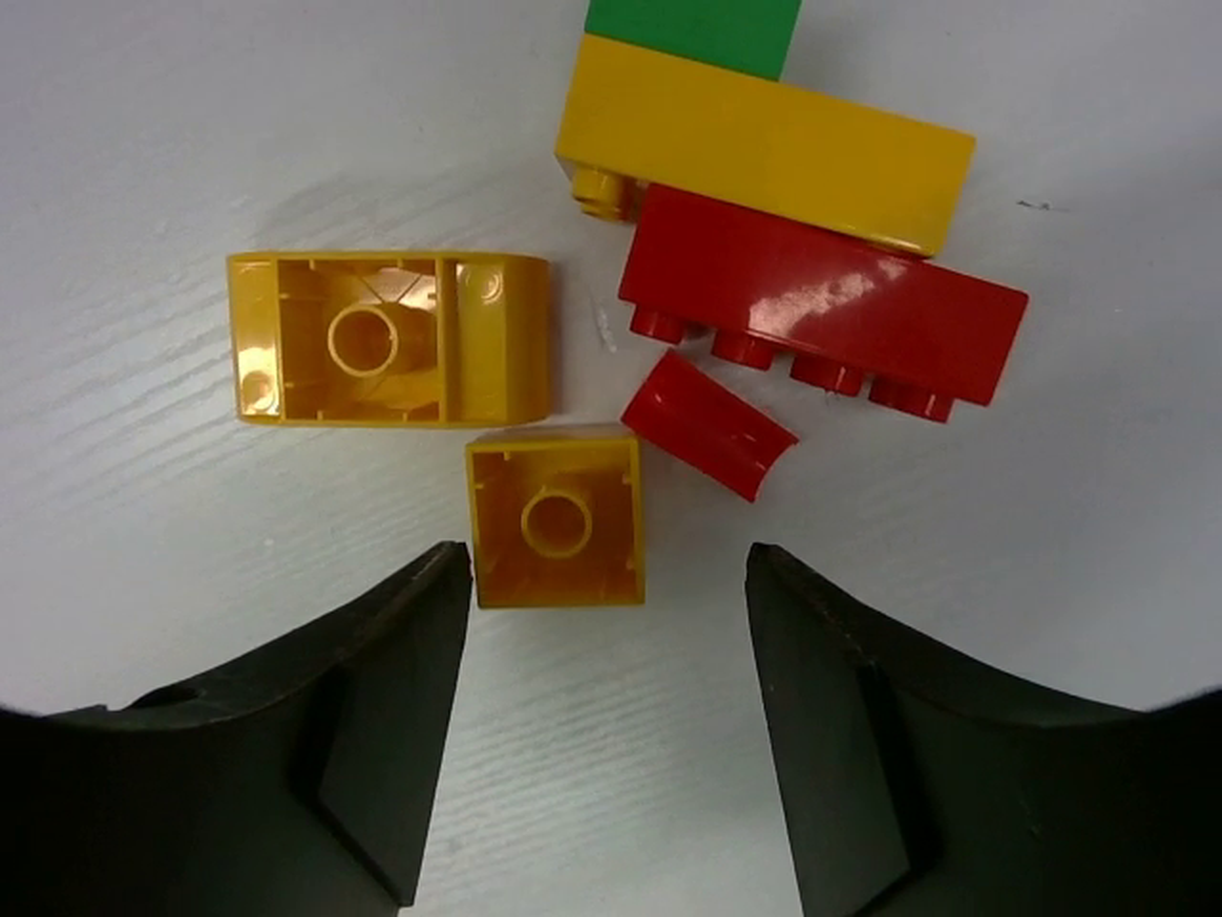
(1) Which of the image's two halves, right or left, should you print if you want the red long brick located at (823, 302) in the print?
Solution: right
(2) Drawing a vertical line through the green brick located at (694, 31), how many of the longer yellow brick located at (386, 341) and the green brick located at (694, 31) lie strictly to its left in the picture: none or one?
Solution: one
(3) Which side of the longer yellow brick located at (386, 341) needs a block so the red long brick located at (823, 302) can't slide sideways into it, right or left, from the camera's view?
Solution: right
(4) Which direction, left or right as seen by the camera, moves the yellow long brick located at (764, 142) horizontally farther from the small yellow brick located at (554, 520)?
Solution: right
